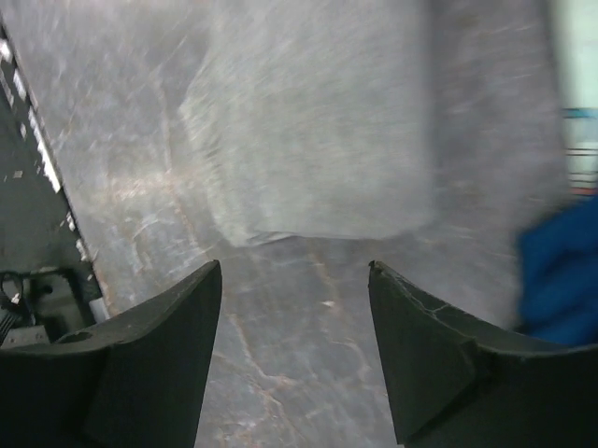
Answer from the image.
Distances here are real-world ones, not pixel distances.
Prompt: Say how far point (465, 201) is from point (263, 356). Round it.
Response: 7 inches

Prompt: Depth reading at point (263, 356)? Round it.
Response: 11 inches

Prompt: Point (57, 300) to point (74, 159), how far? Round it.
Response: 4 inches

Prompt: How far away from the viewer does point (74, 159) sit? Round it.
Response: 9 inches

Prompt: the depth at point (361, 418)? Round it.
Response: 11 inches

